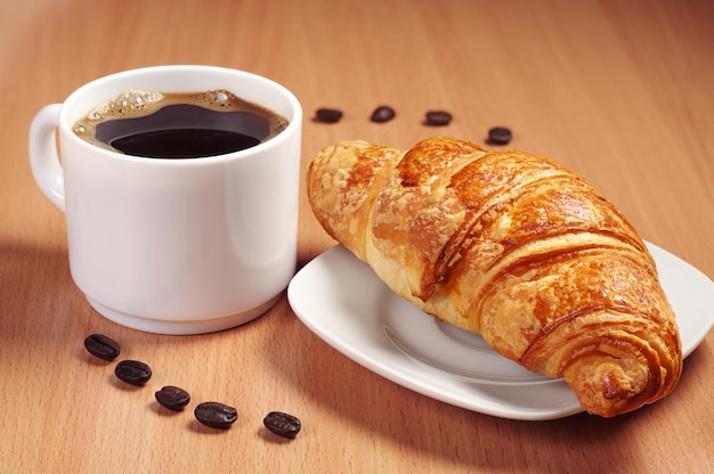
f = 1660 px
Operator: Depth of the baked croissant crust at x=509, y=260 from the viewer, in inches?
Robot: around 19.1 in
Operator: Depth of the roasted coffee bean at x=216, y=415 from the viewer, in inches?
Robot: around 18.9 in
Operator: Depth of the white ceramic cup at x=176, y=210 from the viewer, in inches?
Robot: around 19.3 in
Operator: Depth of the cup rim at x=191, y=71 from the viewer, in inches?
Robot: around 21.1 in
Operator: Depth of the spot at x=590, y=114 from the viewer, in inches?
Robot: around 27.0 in
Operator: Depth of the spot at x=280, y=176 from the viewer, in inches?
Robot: around 20.0 in
